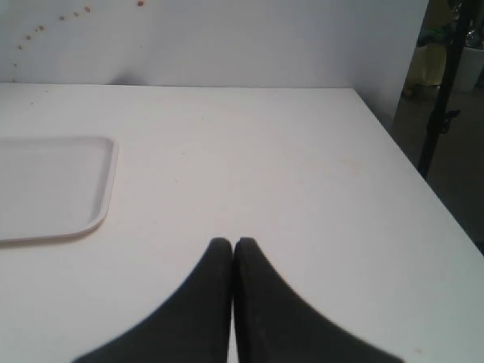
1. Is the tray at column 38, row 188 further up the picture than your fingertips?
Yes.
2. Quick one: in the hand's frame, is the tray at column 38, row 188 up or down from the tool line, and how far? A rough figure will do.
Down 10 centimeters.
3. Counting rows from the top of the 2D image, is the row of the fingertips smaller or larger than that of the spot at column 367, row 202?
Larger.
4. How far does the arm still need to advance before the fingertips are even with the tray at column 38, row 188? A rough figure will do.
About 32 centimeters.
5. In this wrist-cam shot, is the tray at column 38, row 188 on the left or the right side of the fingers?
Left.
